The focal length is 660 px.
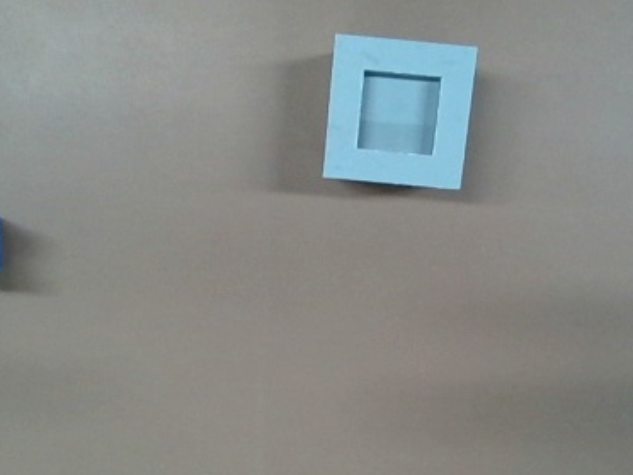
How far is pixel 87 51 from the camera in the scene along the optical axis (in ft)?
1.65

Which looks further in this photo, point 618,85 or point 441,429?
point 441,429

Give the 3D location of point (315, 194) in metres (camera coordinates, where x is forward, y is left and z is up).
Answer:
(0.512, 0.000, 0.032)

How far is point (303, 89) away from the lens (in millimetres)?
501

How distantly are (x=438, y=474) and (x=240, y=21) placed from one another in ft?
1.30

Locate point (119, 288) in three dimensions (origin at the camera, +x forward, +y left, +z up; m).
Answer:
(0.527, 0.157, -0.041)

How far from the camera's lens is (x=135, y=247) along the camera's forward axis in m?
0.52

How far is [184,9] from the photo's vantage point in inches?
19.55

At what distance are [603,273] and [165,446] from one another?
1.263 feet

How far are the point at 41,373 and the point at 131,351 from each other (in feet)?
0.26

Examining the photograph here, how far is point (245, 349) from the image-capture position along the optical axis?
20.90 inches

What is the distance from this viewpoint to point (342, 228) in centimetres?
51.5

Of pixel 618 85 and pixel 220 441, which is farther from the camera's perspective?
pixel 220 441

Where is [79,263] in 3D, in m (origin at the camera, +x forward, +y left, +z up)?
(0.525, 0.188, -0.021)

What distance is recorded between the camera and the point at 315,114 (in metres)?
0.50

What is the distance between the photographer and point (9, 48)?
1.656ft

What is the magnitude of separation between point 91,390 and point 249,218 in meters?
0.20

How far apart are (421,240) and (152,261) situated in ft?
0.70

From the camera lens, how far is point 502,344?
524 millimetres

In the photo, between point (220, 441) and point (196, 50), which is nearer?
point (196, 50)

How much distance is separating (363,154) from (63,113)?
9.47 inches
